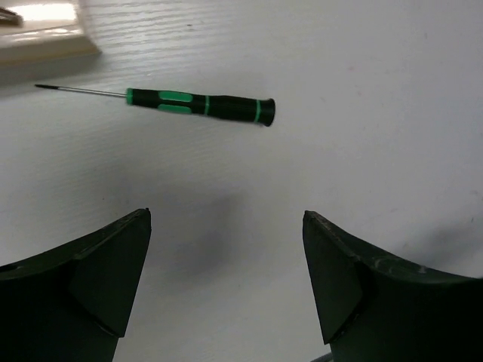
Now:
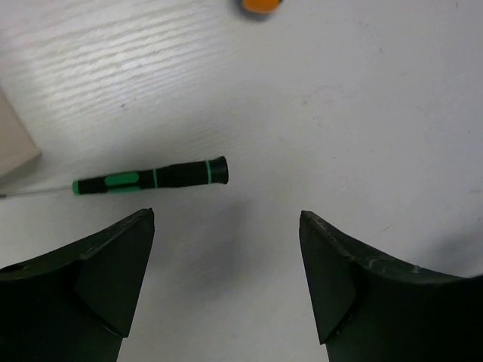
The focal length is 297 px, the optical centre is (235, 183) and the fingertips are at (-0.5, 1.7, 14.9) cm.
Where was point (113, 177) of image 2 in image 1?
[167, 93]
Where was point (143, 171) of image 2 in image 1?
[197, 95]
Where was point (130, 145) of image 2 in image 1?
[187, 67]
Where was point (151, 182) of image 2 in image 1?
[202, 108]
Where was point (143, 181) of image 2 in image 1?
[194, 105]
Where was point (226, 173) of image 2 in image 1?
[272, 115]
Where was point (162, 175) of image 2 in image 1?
[215, 102]
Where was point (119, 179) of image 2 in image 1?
[172, 96]
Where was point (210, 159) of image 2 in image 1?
[260, 99]
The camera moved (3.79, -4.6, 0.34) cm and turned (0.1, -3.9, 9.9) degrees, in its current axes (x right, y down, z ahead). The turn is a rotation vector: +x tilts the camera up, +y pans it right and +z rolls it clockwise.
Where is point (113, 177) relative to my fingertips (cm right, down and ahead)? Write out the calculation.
Match in image 1: (167, 93)
Lens distortion: small
Without the rotation = (167, 93) rotated by (-0.1, 3.9, -9.9) degrees = (174, 106)
Disparity in y = 106 − 177 = -71 px
Pixels from centre = 106 − 183 = -77 px
Depth = (focal length × move down − pixels from centre × move ahead) ÷ disparity = (297 × (-4.6) − (-77) × 0.34) ÷ (-71) = (-1366.2 − (-26.18)) ÷ (-71) = -1340.02 ÷ (-71) = 18.9 cm
Right of the camera = (x − centre x) × depth ÷ focal length = (113 − 235) × 18.9 ÷ 297 = -7.8 cm
Down from the camera = (y − centre y) × depth ÷ focal length = (177 − 183) × 18.9 ÷ 297 = -0.4 cm
Offset = (right, down, depth) − fingertips = (-7.8, -0.4, 18.9) − (-0.5, 1.7, 14.9) = (-7.3, -2.1, 4.0) cm
Between the fingers? no
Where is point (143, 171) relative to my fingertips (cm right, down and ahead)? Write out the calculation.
Match in image 1: (197, 95)
Lens distortion: small
Without the rotation = (197, 95) rotated by (-0.1, 3.9, -9.9) degrees = (203, 102)
Disparity in y = 102 − 171 = -69 px
Pixels from centre = 102 − 183 = -81 px
Depth = (focal length × move down − pixels from centre × move ahead) ÷ disparity = (297 × (-4.6) − (-81) × 0.34) ÷ (-69) = (-1366.2 − (-27.54)) ÷ (-69) = -1338.66 ÷ (-69) = 19.4 cm
Right of the camera = (x − centre x) × depth ÷ focal length = (143 − 235) × 19.4 ÷ 297 = -6.0 cm
Down from the camera = (y − centre y) × depth ÷ focal length = (171 − 183) × 19.4 ÷ 297 = -0.8 cm
Offset = (right, down, depth) − fingertips = (-6.0, -0.8, 19.4) − (-0.5, 1.7, 14.9) = (-5.5, -2.5, 4.5) cm
Between the fingers? no
